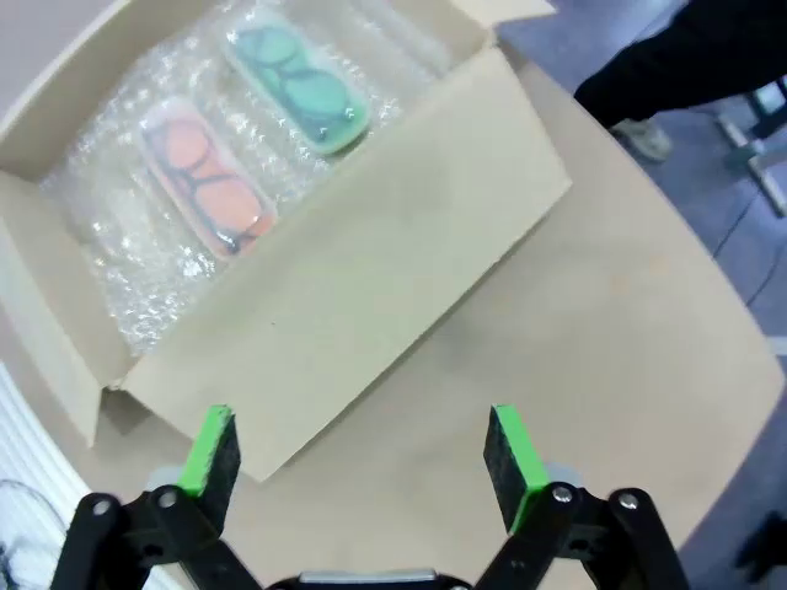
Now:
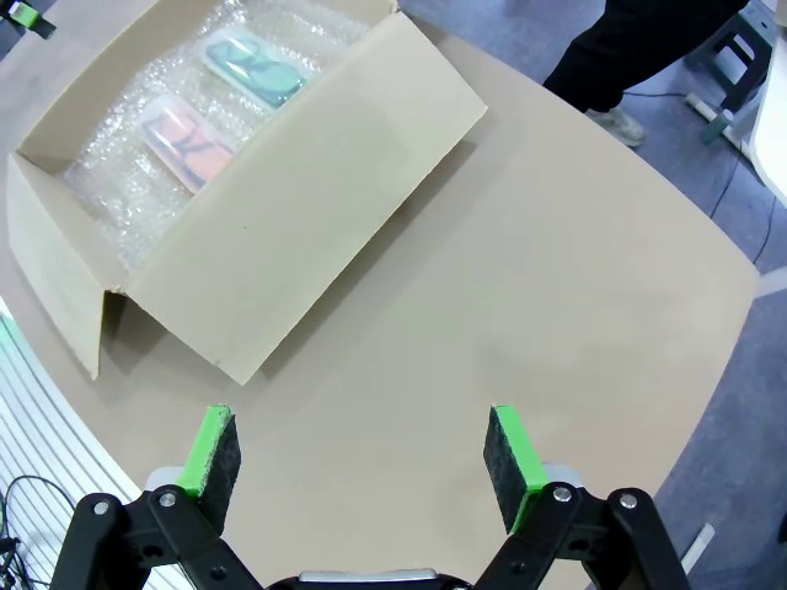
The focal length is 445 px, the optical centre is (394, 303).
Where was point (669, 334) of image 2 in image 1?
[697, 445]
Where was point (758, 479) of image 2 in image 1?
[723, 508]
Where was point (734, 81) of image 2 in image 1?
[770, 110]
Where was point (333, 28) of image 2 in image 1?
[394, 33]
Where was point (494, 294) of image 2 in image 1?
[543, 399]
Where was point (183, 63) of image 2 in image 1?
[197, 49]
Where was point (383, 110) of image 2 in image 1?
[460, 181]
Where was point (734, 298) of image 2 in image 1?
[762, 407]
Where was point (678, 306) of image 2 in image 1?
[711, 416]
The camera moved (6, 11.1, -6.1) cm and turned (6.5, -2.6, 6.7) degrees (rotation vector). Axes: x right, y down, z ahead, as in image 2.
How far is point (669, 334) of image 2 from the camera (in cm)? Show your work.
Same point in image 1: (697, 445)
Lens distortion: too large to triangulate
Depth by eye ≈ 38.4 cm
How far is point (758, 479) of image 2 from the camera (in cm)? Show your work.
Same point in image 1: (723, 508)
Lens distortion: too large to triangulate
Depth by eye ≈ 115.3 cm
